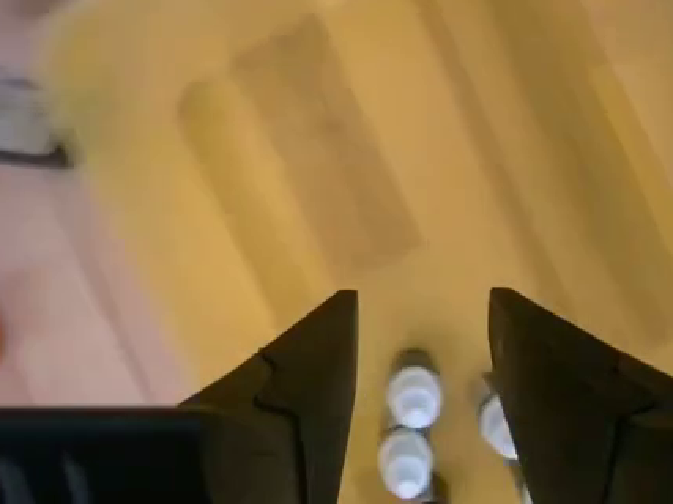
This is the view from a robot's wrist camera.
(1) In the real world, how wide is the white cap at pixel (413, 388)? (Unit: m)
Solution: 0.018 m
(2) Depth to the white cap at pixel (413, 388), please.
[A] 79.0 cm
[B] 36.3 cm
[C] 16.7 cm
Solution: [C]
